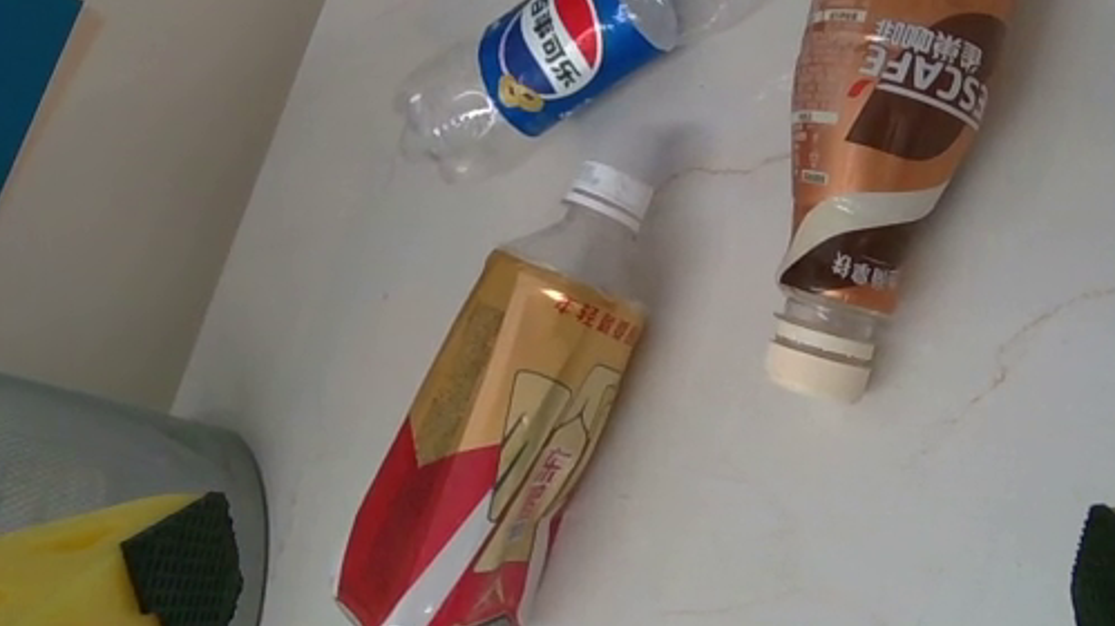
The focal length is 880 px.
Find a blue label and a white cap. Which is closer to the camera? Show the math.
Blue label: pixel (550, 54), depth ≈ 36.5 cm
White cap: pixel (611, 193), depth ≈ 32.6 cm
Compare the depths: 32.6 < 36.5
Answer: white cap
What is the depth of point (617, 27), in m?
0.35
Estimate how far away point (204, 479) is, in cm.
46.7
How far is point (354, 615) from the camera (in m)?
0.30
